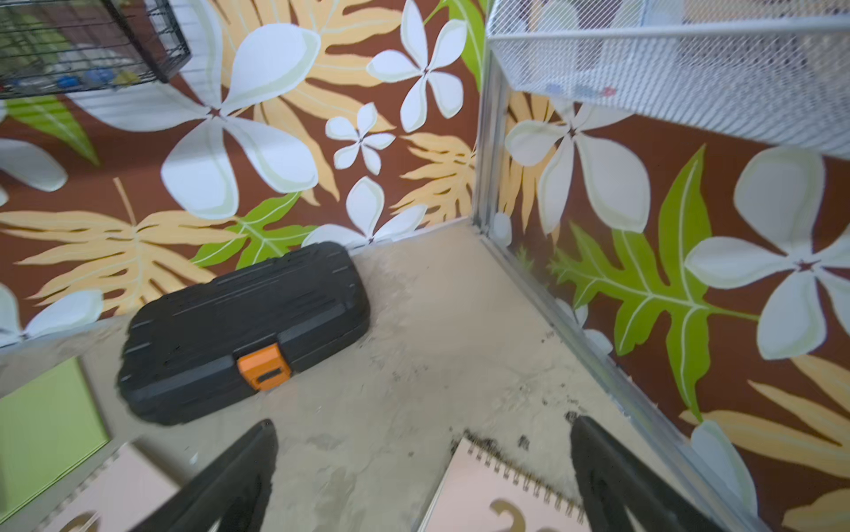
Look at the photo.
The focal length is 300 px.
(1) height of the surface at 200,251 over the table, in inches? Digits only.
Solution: 2.0
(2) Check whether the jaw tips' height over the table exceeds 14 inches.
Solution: Nope
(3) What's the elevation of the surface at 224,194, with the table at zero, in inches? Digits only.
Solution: 5.0
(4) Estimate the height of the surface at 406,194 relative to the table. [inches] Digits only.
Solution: 3.0
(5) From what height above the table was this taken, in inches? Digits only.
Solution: 12.4
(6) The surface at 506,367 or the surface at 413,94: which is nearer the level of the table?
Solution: surface at 506,367
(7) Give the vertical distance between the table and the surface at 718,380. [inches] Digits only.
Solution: 2.1
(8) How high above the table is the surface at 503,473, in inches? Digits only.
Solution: 0.0
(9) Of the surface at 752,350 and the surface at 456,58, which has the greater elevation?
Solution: surface at 456,58
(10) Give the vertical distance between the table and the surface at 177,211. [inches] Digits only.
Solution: 4.5
